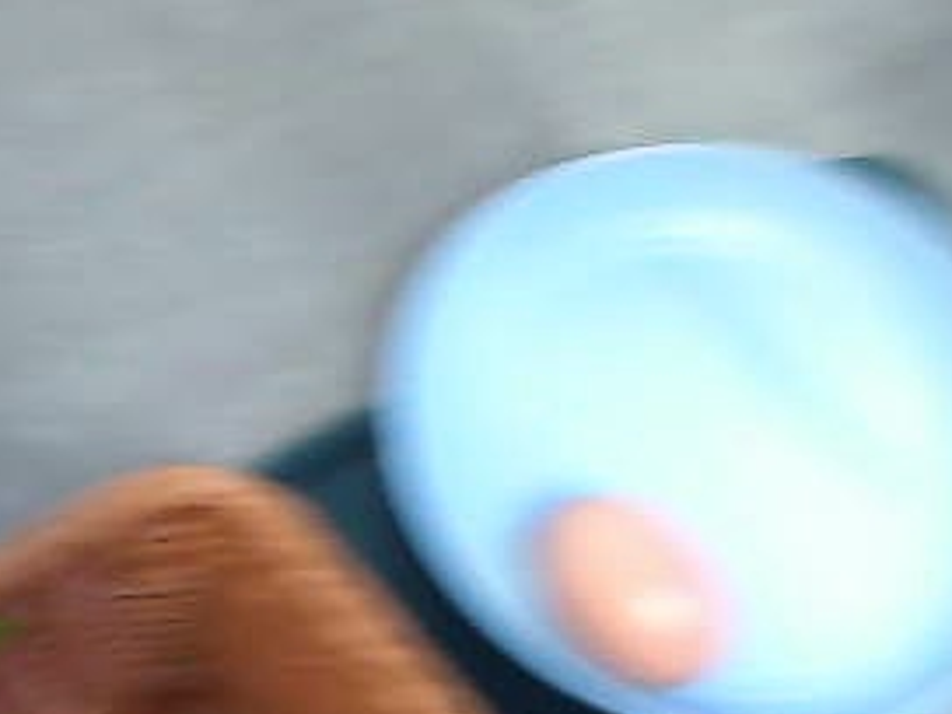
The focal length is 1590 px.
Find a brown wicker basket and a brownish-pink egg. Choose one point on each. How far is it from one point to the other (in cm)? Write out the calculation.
Brown wicker basket: pixel (204, 691), depth: about 43.9 cm
Brownish-pink egg: pixel (642, 603), depth: about 44.0 cm
Gap in the image plane: about 12.3 cm
Depth gap = 44.0 - 43.9 = 0.1 cm
Distance = sqrt(gap in the image plane^2 + depth gap^2) = sqrt(12.3^2 + 0.1^2) = 12.3 cm
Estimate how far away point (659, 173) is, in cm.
52.7
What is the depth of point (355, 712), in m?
0.39
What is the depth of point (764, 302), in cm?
53.0
